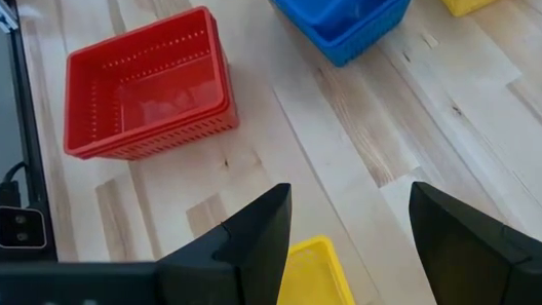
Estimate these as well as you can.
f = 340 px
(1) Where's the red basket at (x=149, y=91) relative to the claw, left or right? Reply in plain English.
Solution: The red basket at (x=149, y=91) lies to the gripper's left.
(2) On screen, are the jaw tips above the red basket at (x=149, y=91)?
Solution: No.
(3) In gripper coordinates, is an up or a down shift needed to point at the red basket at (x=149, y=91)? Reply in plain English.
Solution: In the gripper's own frame, the vertical direction toward the red basket at (x=149, y=91) is down.
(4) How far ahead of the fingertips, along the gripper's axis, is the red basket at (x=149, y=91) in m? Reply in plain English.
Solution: Counting only the direction the gripper points, the red basket at (x=149, y=91) is ahead of the jaw tips by 0.288 meters.
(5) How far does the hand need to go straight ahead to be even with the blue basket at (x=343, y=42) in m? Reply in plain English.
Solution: In the gripper's forward direction, the gap from the tips to the blue basket at (x=343, y=42) measures 0.224 meters.
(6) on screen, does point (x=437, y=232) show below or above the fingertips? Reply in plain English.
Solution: In the camera image, point (x=437, y=232) is below the fingertips.
